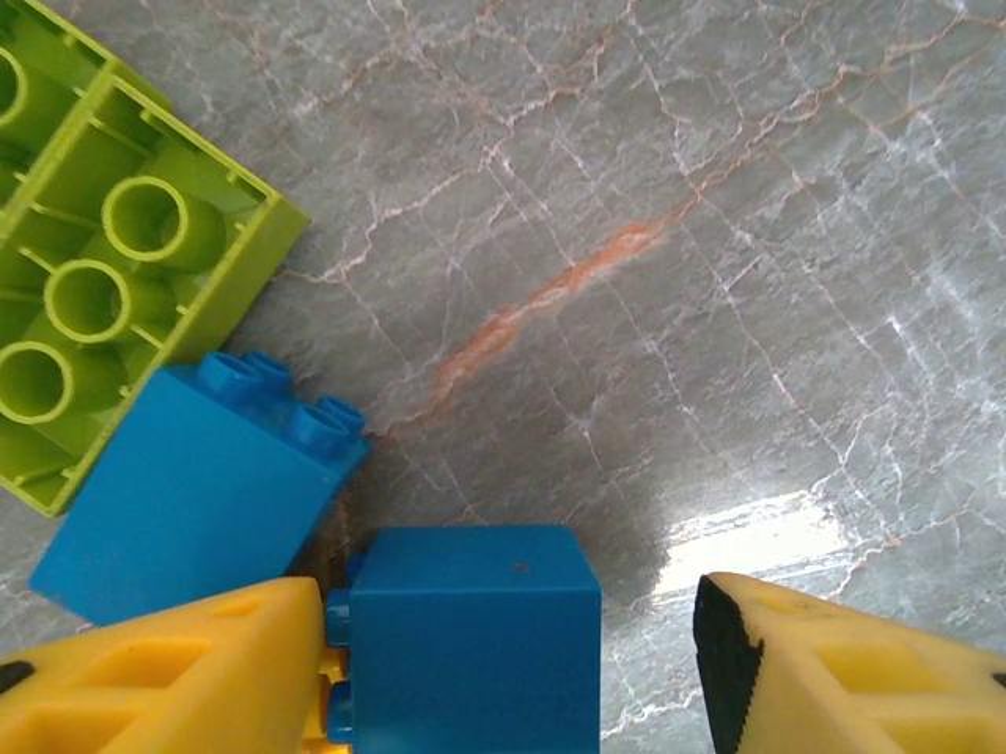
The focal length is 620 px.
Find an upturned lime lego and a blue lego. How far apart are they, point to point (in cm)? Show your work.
Upturned lime lego: at (110, 253), depth ≈ 10.5 cm
Blue lego: at (473, 630), depth ≈ 9.3 cm
Difference across the image ≈ 8.6 cm
Depth difference = 10.5 - 9.3 = 1.2 cm
Straight-line distance = √(difference across the image² + depth difference²) = √(8.6² + 1.2²) = 8.7 cm
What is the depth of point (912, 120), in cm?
12.3
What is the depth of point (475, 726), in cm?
9.3
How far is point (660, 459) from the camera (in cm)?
12.5
